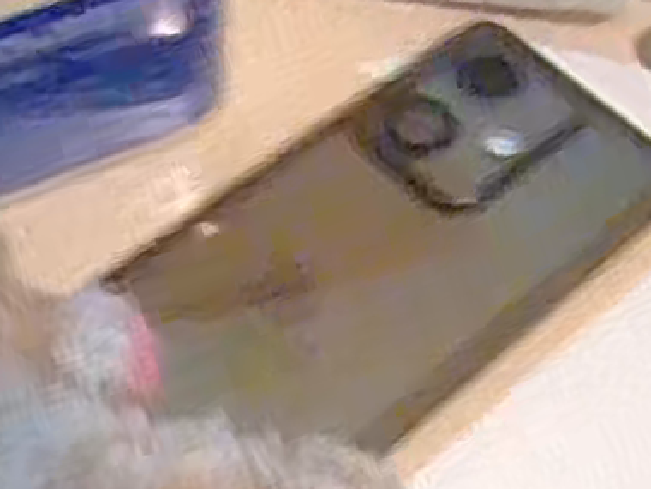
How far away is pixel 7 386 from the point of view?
183 millimetres

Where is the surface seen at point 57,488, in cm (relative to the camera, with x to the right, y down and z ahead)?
(-3.6, 3.3, 17.1)

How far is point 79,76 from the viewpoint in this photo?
1.019 feet

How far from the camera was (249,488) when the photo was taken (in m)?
0.19

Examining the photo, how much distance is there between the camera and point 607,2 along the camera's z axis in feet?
1.16

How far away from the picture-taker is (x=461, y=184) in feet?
1.09

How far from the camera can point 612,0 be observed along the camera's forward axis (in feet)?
1.16

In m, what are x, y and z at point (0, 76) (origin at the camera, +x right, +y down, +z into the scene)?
(-0.075, -0.039, 0.295)

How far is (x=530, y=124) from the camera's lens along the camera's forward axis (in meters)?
0.34

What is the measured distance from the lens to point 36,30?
292 mm

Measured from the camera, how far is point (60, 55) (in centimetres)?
30.2
